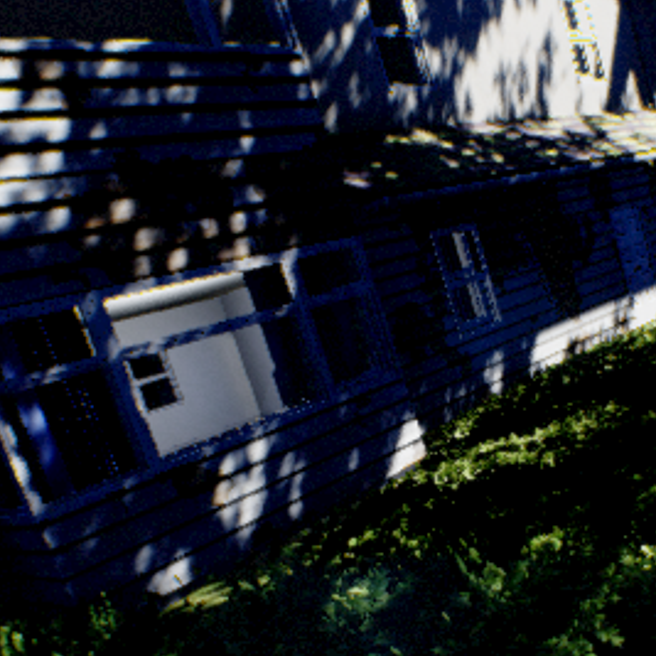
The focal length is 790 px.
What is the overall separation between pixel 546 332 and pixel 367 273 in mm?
4917

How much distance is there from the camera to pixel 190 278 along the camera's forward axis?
751 centimetres

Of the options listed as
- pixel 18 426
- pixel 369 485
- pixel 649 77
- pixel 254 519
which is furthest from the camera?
pixel 649 77

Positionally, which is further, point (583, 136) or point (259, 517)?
point (583, 136)

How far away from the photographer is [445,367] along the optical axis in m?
11.0

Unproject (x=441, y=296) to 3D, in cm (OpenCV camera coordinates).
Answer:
(163, -40, 1120)

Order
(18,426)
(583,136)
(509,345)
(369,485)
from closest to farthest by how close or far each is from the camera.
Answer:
(18,426), (369,485), (509,345), (583,136)

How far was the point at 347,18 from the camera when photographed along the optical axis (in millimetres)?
11084

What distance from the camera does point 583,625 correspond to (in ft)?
12.1

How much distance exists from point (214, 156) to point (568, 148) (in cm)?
642

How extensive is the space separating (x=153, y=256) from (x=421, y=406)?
14.9ft

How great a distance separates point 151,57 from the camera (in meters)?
7.76

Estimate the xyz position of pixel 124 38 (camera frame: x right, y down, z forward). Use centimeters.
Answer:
(-412, -591, 1863)

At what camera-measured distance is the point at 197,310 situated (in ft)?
67.0

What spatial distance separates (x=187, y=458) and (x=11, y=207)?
2.38 metres

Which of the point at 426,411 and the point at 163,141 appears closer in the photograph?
the point at 163,141

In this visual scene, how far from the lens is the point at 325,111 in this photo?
10.5m

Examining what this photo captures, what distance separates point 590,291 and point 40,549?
1025 centimetres

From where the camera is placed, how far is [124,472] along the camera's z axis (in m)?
7.18

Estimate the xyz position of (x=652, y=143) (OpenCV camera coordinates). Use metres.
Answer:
(5.62, -3.13, 13.52)

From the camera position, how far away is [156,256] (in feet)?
24.1

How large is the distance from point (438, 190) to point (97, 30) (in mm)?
11413
